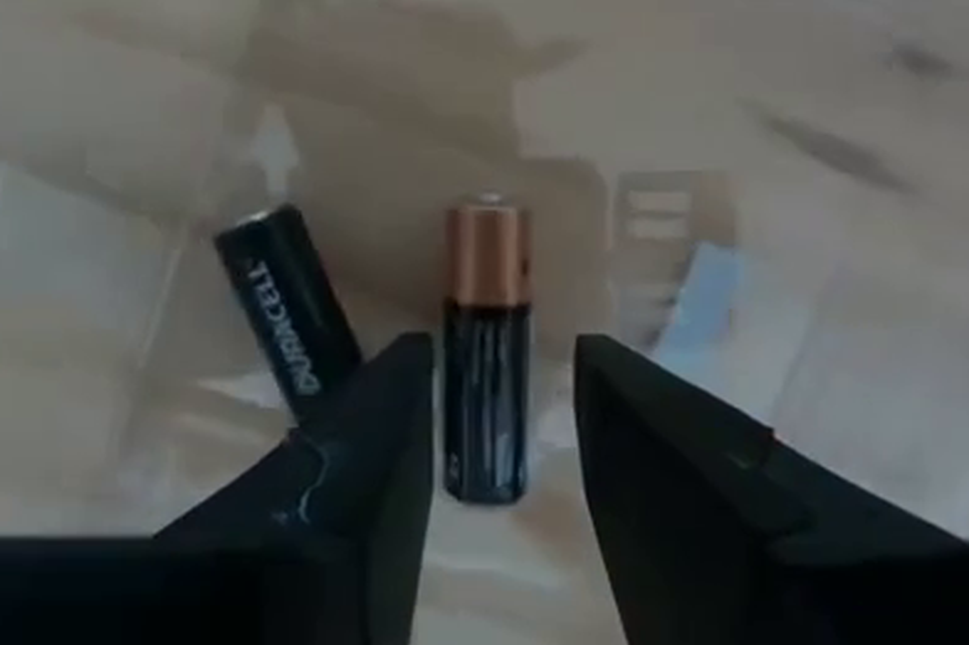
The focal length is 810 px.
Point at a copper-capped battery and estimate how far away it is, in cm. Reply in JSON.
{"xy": [485, 221], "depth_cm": 12.1}
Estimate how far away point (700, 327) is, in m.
0.138
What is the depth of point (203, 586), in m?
0.036
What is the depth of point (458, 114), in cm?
13.2
